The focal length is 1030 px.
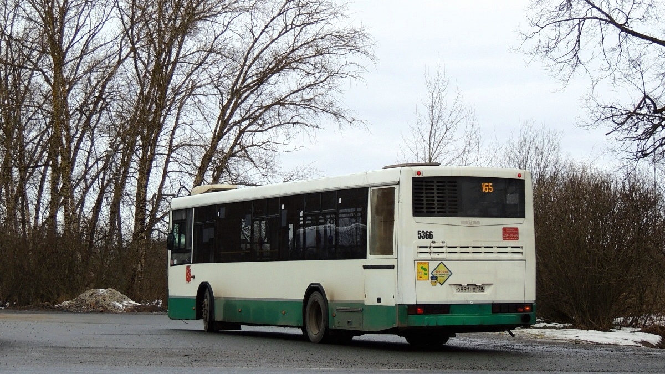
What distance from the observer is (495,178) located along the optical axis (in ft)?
53.4

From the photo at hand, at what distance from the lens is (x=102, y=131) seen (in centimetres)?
3750

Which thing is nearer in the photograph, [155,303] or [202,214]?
[202,214]

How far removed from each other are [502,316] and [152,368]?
5993 millimetres

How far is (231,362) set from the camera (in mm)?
13328

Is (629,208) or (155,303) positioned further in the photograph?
(155,303)

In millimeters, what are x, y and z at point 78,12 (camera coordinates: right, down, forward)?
(-9559, -6582, 38844)

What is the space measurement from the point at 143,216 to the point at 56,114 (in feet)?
16.2

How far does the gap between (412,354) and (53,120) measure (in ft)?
86.0

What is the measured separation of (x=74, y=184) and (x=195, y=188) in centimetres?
1619

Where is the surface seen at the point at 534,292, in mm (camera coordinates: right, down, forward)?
(3162, 1648, 16125)

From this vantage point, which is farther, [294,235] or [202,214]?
[202,214]

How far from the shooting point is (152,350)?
15.6 m

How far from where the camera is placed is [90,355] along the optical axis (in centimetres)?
1426

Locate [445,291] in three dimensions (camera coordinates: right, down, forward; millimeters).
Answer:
(1708, 1570, 15523)

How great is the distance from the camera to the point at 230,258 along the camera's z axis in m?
20.9

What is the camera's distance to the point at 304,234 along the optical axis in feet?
59.8

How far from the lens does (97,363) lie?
12922 mm

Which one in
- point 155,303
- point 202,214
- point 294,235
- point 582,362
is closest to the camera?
point 582,362

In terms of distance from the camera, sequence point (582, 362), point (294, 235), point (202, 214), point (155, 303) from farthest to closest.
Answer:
point (155, 303) → point (202, 214) → point (294, 235) → point (582, 362)

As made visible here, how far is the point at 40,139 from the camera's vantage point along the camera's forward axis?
41.4 meters

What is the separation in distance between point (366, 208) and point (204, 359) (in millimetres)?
3932

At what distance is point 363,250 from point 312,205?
190cm
